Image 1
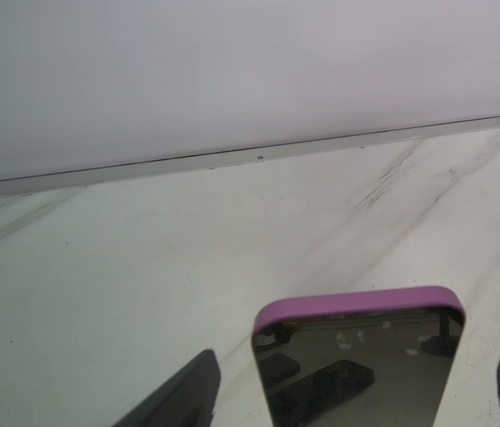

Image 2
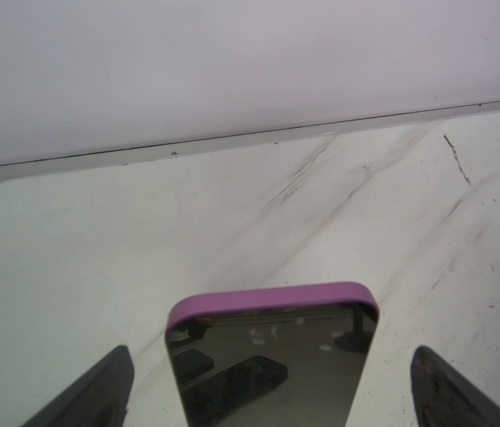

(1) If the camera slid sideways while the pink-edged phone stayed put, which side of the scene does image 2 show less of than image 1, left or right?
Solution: left
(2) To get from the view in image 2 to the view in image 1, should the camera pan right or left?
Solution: left
